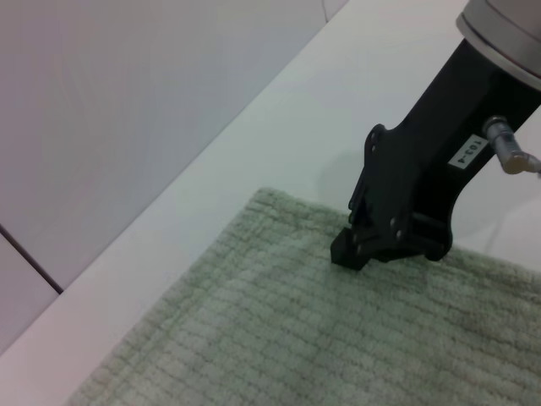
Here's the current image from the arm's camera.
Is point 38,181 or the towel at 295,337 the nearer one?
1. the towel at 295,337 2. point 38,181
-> 1
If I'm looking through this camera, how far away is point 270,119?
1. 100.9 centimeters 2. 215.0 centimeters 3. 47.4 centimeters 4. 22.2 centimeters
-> 3
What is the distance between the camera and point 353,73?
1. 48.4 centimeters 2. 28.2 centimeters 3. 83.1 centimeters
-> 1
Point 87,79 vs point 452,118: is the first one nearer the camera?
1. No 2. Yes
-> 1
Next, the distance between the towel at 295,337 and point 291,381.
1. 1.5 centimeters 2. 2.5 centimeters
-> 2
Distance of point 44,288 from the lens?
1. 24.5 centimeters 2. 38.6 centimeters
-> 2
